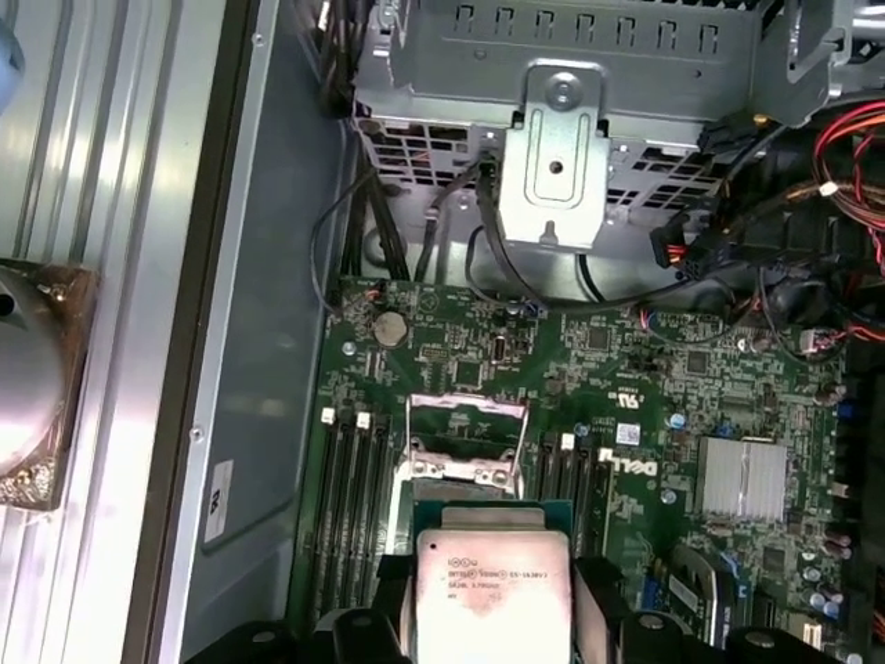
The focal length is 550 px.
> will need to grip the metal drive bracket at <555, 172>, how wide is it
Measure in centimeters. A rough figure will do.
5 centimeters.
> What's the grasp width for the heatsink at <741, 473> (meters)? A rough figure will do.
0.05 meters.
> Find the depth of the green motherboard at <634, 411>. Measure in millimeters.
318 millimeters.
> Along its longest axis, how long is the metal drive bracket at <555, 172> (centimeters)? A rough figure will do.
9 centimeters.
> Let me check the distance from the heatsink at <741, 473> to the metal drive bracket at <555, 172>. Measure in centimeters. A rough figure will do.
20 centimeters.
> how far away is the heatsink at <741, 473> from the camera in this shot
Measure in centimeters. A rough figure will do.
30 centimeters.
